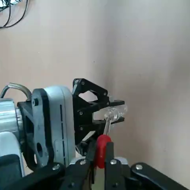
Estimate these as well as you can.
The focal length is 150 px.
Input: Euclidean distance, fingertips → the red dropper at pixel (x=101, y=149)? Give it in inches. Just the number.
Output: 0.6
